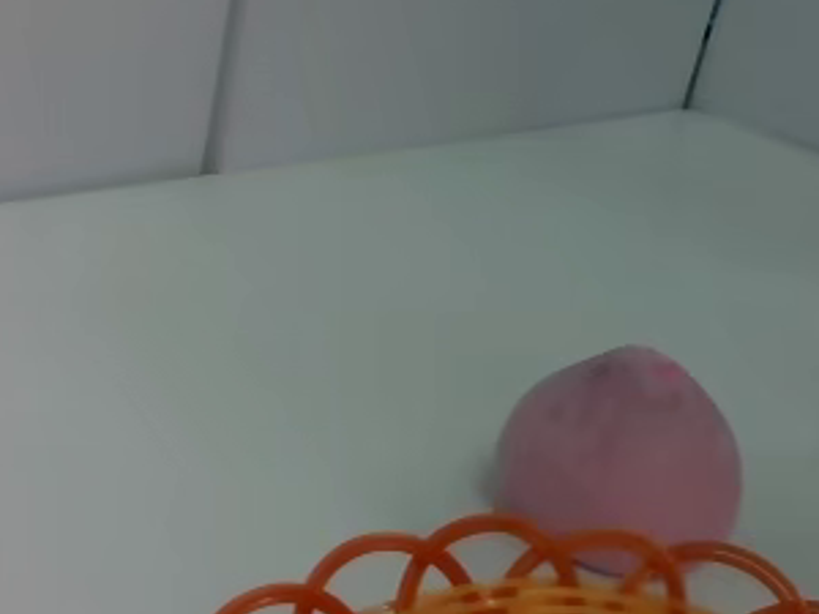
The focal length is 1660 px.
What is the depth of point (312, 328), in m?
0.53
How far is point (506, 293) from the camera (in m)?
0.60
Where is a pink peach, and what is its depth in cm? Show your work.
Position in the image: (621, 457)
Edge pixels: (503, 430), (739, 455)
Apparent size = √((739 − 503)² + (455 − 430)²) = 237 px
True size ≈ 6.1 cm
Depth = focal length × true size / apparent size = 1660 × 6.1 / 237 = 42.7 cm
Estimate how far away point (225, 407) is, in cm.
46.5
